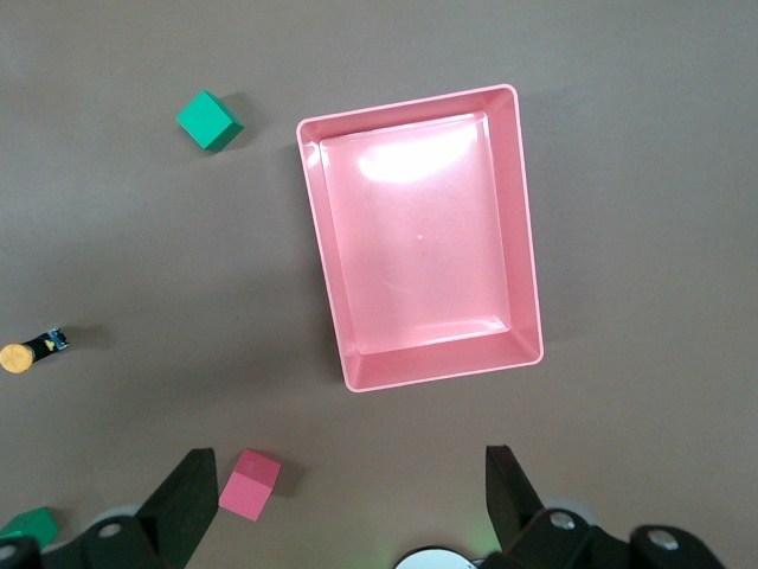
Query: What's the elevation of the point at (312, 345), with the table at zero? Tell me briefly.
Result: The point at (312, 345) is 0 in above the table.
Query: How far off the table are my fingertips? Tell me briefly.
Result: The fingertips are 18 in off the table.
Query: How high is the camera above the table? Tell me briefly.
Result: The camera is 24 in above the table.
